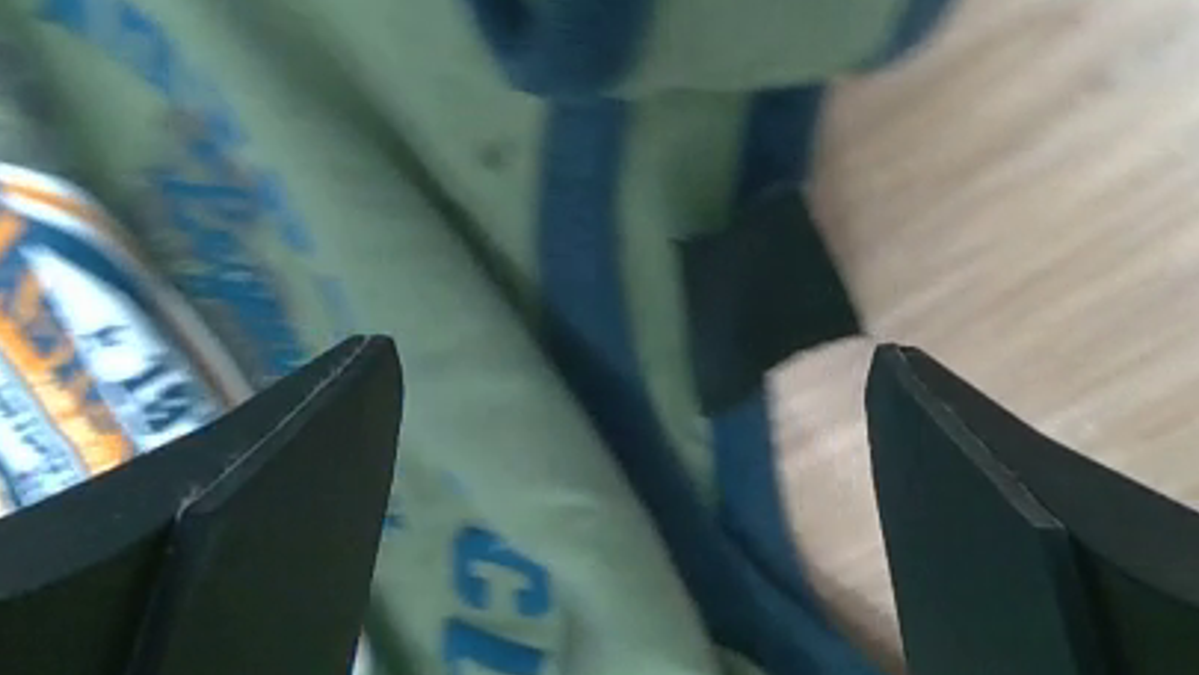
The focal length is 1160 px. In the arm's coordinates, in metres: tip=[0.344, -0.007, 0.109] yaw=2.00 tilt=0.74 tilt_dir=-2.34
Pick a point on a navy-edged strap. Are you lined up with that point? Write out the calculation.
Navy-edged strap: pixel (561, 42)
Going straight down, the gripper lands at: (762, 249)
Error right in the picture ≈ -0.022 m
Error up in the picture ≈ 0.041 m
Picture right, in the arm's axes = (cos(yaw), sin(yaw)) = (cos(2.00), sin(2.00)) = (-0.416, 0.909)
Picture up, in the arm's axes = (-sin(yaw), cos(yaw)) = (-0.909, -0.416)
Move = error right × picture right + error up × picture up = -0.022 × (-0.416, 0.909) + 0.041 × (-0.909, -0.416) = (-0.028, -0.037) m
New position = tip + move = (0.344, -0.007) + (-0.028, -0.037) = (0.316, -0.044) m
Length of the move = √((-0.028)² + (-0.037)²) = 0.046 m
Lined up (within 0.02 m)? 0.046 ≥ 0.02, so no
